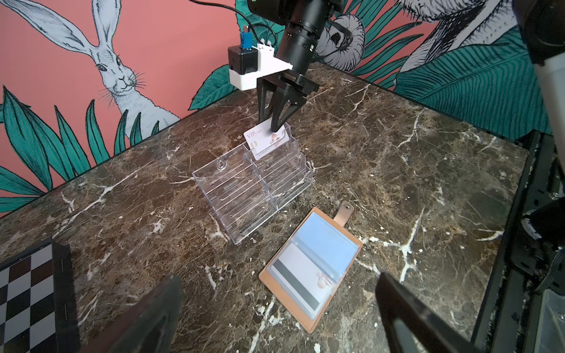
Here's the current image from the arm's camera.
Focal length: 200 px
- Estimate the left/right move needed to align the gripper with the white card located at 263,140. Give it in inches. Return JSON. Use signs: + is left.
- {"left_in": 0.8}
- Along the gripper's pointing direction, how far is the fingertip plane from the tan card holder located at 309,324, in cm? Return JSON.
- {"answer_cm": 9.9}
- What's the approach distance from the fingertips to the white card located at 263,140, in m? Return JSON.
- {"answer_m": 0.309}
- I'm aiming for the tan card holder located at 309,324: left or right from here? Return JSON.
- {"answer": "right"}
